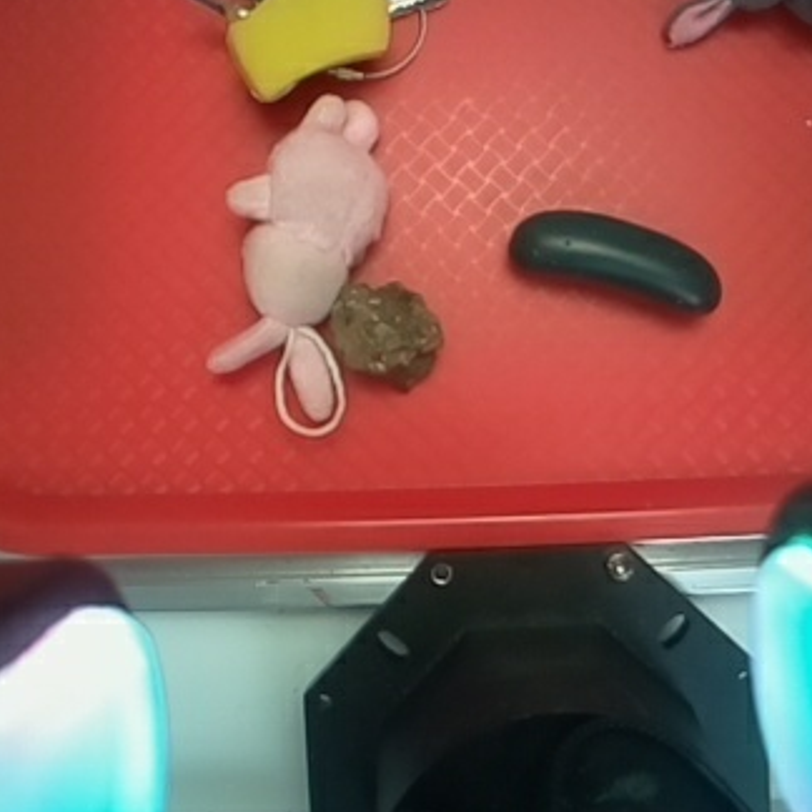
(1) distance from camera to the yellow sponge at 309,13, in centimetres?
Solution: 27.9 centimetres
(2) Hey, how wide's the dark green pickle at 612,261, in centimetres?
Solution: 2.4 centimetres
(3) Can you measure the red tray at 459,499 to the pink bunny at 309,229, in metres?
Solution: 0.106 metres
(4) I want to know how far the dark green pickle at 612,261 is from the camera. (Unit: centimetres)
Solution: 28.3 centimetres
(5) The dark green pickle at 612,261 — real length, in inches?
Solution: 3.0 inches
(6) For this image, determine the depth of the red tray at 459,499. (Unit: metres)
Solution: 0.287 metres
